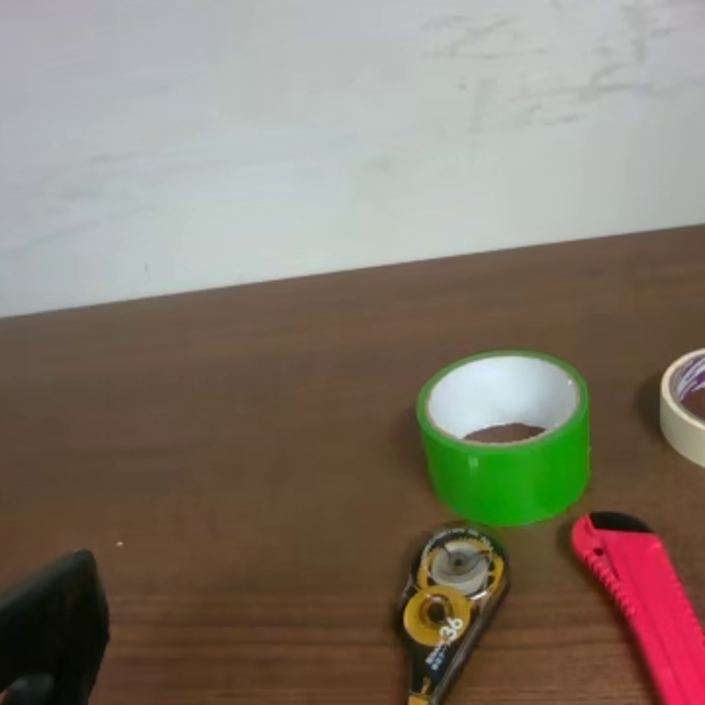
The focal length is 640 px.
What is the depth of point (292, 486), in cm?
37.8
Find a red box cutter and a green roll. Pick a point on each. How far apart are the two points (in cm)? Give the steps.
Red box cutter: pixel (617, 545), depth ≈ 28.3 cm
Green roll: pixel (508, 394), depth ≈ 37.9 cm
Gap across the image ≈ 7.0 cm
Depth gap = 37.9 - 28.3 = 9.6 cm
Distance = √(gap across the image² + depth gap²) = √(7.0² + 9.6²) = 11.9 cm
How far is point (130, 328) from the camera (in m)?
0.61
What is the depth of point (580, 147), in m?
0.56
